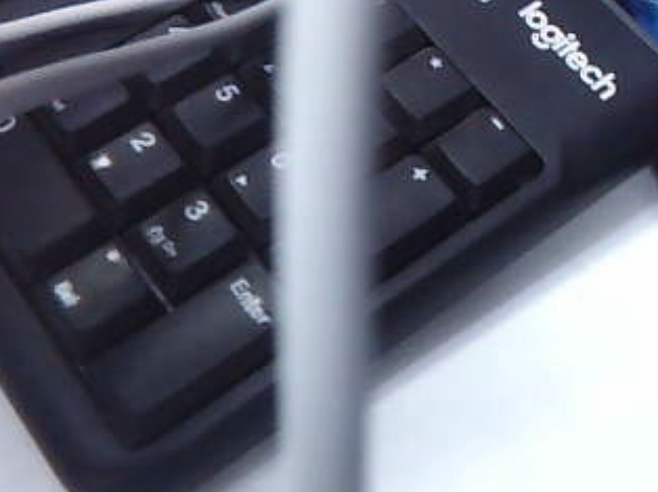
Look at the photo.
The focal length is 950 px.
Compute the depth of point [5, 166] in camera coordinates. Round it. 19 cm
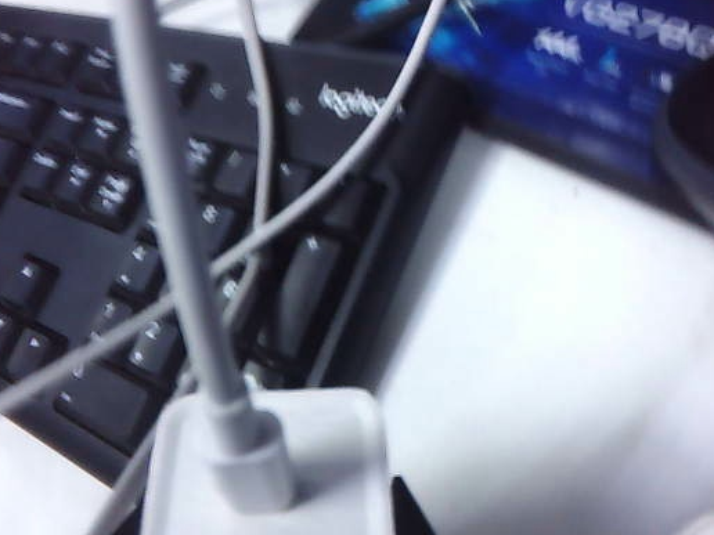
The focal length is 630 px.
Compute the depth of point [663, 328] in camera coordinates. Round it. 16 cm
